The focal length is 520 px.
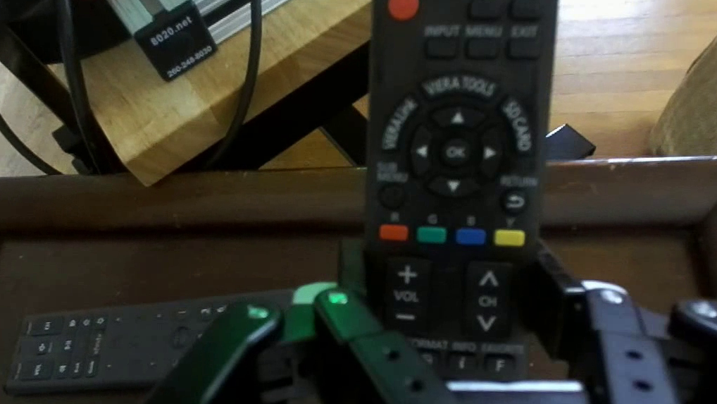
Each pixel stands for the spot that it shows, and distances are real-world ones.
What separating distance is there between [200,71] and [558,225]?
228 millimetres

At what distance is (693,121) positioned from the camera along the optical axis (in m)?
0.835

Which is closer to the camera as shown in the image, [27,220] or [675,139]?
[27,220]

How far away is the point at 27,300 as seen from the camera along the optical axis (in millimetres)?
322

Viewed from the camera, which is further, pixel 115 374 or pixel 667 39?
pixel 667 39

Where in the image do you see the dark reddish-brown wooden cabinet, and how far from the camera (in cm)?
(168, 204), 32.0 cm

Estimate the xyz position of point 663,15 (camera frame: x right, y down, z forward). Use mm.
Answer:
(717, -437, 1252)

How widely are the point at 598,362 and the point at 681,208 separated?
23.4cm

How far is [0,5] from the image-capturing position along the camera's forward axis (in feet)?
0.871

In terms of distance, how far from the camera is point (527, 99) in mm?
138

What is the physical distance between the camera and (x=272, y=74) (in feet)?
1.024

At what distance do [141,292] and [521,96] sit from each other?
26.4 centimetres

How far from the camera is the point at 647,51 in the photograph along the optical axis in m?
1.213

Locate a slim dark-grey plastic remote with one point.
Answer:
(112, 352)

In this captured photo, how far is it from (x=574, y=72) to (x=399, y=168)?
1204 millimetres

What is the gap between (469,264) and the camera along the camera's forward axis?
143 mm

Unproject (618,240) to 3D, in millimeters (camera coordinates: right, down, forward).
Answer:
(145, 21, 292)

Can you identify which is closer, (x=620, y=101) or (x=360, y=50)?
(x=360, y=50)

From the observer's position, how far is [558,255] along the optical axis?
29.3 cm
